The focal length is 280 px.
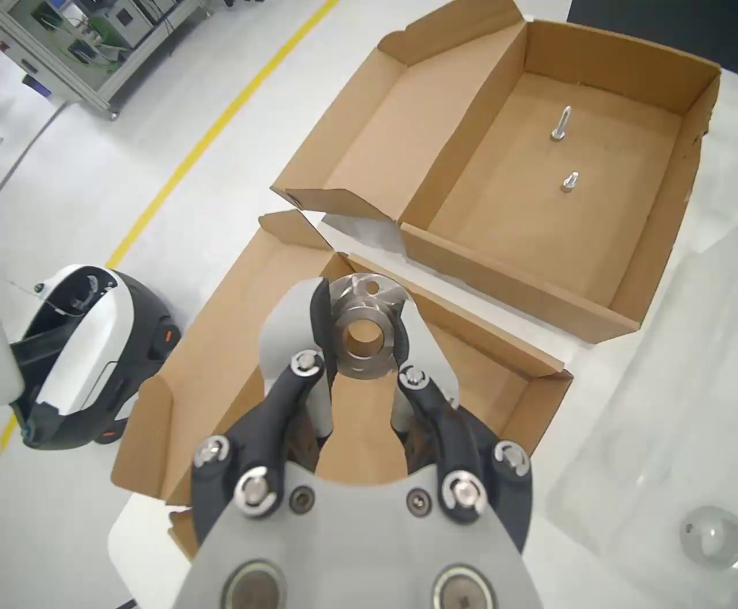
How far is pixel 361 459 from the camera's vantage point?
0.918 ft

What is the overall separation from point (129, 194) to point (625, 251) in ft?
7.58

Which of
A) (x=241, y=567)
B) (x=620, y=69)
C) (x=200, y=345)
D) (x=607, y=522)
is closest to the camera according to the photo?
(x=241, y=567)

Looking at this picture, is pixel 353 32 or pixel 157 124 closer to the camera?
pixel 353 32

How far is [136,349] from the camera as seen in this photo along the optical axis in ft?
3.38

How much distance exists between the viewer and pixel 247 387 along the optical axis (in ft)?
0.89

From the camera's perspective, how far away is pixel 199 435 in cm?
27.9

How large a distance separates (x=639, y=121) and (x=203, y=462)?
0.50 m

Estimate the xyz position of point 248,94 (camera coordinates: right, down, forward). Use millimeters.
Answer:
(-682, -1306, 1613)

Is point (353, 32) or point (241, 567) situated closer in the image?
point (241, 567)

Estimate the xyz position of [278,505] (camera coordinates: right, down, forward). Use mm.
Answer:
(-17, 42, 57)

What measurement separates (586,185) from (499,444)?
0.35m

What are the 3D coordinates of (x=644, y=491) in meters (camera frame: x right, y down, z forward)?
(0.245, 0.158, 0.211)

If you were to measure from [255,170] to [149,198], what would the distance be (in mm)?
738

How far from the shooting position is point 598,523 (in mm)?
215

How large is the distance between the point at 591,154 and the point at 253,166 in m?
1.51

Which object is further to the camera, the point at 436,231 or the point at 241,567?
the point at 436,231

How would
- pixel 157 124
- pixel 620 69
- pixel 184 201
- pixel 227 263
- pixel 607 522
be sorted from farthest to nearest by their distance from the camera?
pixel 157 124, pixel 184 201, pixel 227 263, pixel 620 69, pixel 607 522

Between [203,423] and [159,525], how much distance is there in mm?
172

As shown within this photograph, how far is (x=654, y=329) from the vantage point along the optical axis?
24.3cm

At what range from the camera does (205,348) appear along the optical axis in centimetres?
43.9

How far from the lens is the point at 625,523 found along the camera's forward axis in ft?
0.69

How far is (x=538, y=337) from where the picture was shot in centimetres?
26.8
